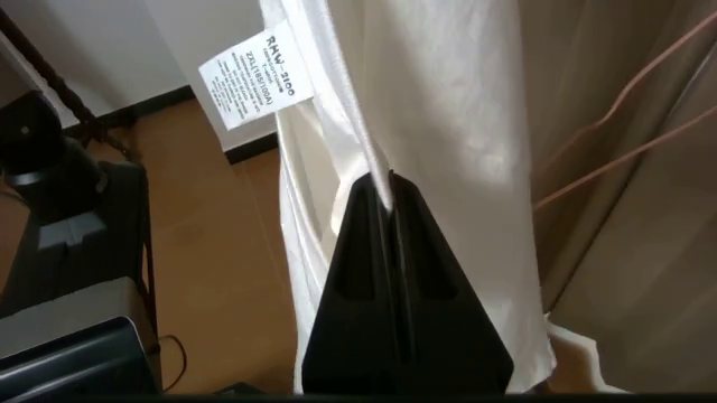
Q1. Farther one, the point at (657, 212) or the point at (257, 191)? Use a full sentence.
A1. Of the point at (657, 212) and the point at (257, 191), the one farther from the camera is the point at (257, 191).

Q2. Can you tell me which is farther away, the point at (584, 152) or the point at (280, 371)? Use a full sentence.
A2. Out of the point at (584, 152) and the point at (280, 371), the one further from the camera is the point at (280, 371).

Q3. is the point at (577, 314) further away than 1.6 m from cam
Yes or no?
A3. No.

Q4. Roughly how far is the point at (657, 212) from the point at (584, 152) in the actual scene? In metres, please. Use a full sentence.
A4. The actual distance between the point at (657, 212) and the point at (584, 152) is close to 0.165 m.

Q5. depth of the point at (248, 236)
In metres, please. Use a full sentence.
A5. The point at (248, 236) lies at roughly 1.411 m from the camera.

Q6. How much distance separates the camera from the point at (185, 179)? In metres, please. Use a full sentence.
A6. The camera sees the point at (185, 179) at a depth of 1.628 m.

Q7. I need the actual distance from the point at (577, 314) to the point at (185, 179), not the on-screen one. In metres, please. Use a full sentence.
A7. The actual distance between the point at (577, 314) and the point at (185, 179) is close to 1.592 m.

